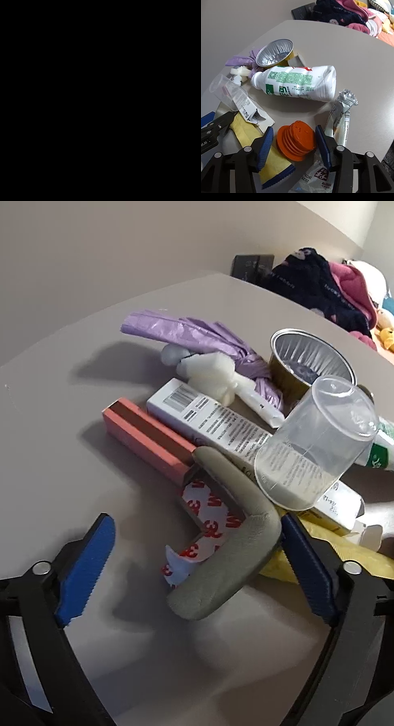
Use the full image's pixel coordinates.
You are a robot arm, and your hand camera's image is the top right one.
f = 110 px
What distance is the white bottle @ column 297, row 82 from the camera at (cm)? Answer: 12.5 cm
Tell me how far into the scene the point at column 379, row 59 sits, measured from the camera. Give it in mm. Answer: 154 mm
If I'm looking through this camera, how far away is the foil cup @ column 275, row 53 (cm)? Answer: 21.9 cm
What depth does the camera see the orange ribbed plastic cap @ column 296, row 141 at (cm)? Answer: 9.2 cm
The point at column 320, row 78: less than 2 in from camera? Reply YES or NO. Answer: NO
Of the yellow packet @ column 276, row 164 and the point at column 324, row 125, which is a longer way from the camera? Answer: the point at column 324, row 125
